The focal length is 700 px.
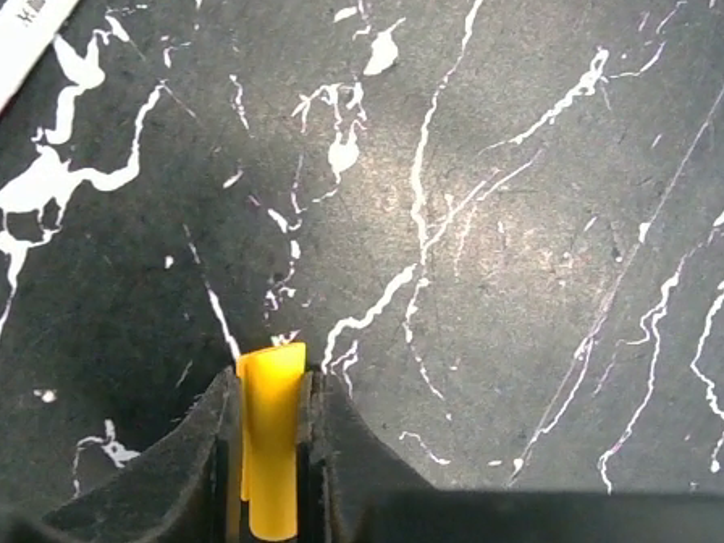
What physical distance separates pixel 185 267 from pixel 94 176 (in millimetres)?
26

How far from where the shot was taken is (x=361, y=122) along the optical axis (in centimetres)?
14.9

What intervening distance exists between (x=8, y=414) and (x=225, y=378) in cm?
5.1

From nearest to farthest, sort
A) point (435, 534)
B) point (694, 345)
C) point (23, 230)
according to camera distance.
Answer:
point (435, 534)
point (23, 230)
point (694, 345)

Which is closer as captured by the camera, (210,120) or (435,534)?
(435,534)

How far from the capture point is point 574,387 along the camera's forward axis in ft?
0.527

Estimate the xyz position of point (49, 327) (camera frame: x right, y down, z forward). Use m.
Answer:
(-0.066, 0.012, 0.144)

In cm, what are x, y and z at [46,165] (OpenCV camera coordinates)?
(-6.5, -2.2, 14.1)

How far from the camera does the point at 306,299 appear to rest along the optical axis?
0.151m

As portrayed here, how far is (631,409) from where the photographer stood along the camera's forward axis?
16.3cm

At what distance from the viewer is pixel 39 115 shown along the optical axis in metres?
0.140

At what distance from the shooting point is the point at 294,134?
5.80 inches

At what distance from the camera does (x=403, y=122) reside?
0.492 feet

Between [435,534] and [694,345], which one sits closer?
[435,534]

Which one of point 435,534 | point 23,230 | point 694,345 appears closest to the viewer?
point 435,534

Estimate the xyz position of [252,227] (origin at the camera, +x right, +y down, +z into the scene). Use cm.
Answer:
(-2.3, -0.9, 14.8)

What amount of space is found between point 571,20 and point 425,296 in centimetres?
6.6

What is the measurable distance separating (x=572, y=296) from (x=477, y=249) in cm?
2.4

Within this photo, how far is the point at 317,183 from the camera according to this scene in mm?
149

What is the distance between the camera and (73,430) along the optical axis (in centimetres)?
14.6

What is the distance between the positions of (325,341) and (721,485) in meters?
0.100

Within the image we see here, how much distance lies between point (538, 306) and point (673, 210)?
0.036m
